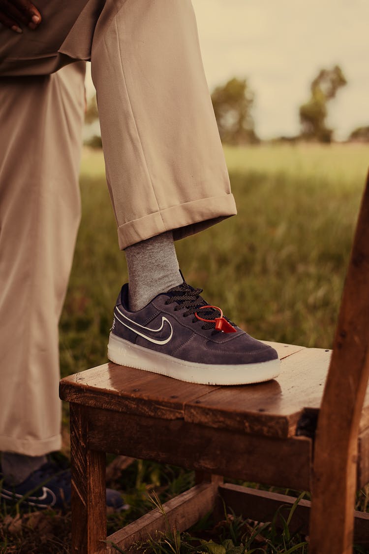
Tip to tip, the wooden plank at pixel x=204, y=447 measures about 0.4 m.
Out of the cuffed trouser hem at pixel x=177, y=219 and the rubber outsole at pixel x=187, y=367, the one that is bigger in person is the rubber outsole.
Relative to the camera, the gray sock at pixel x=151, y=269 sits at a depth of 1.7 m.
